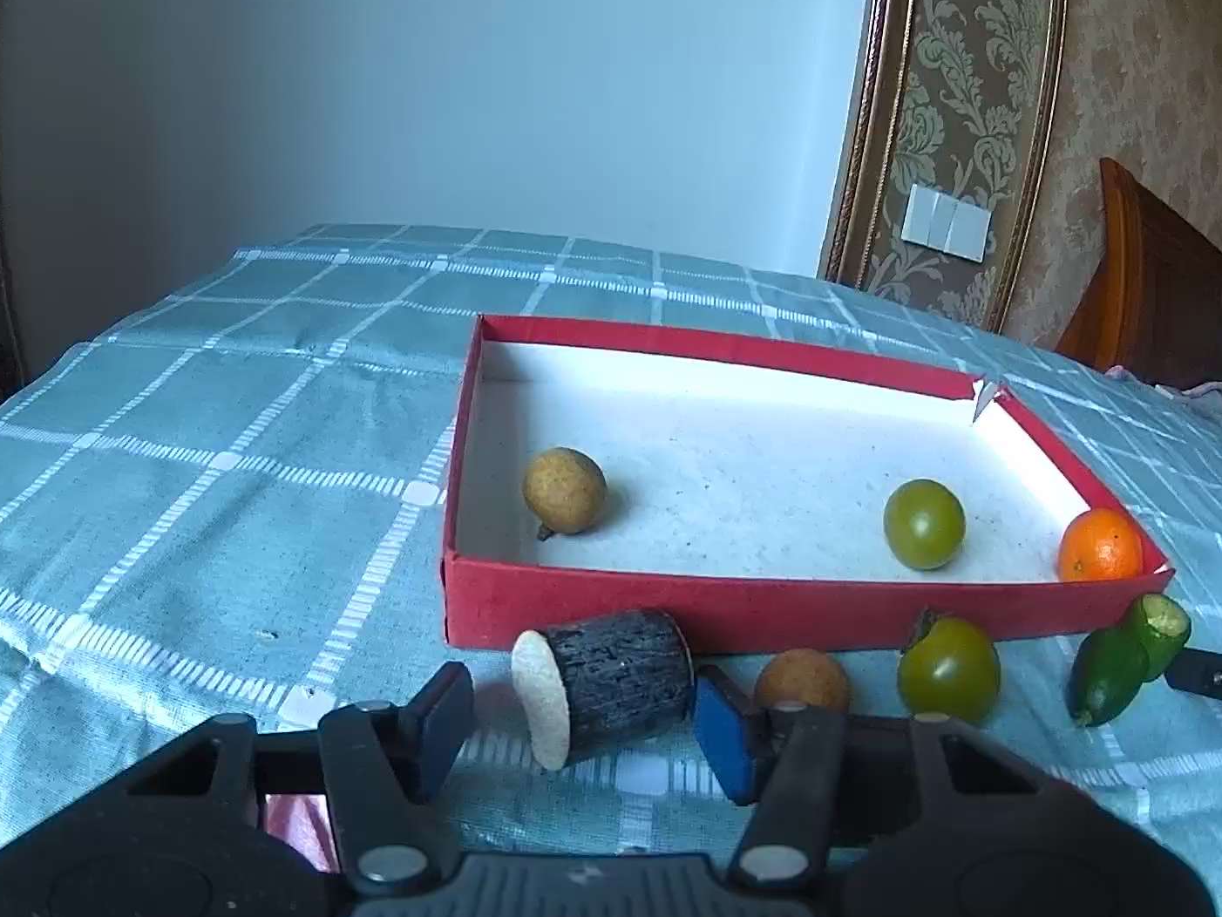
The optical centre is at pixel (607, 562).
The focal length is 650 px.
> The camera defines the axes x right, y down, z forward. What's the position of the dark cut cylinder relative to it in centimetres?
(0.4, 3.5, 13.7)
